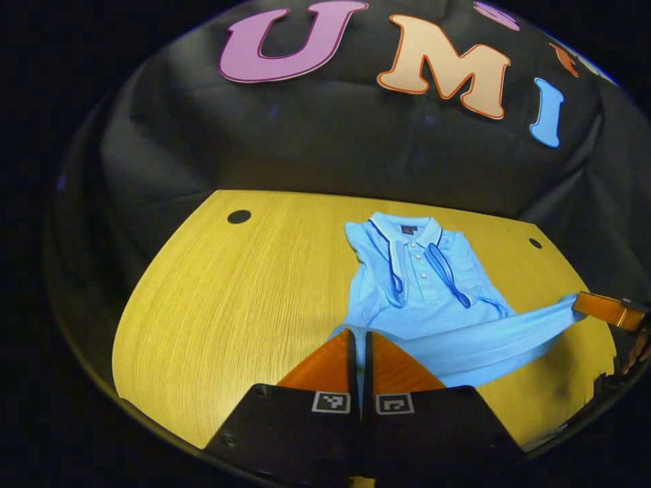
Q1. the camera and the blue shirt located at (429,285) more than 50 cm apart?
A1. no

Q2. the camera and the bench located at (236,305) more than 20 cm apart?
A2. yes

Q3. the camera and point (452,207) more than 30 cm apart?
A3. yes

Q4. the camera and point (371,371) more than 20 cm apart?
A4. no

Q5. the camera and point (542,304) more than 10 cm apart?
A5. yes

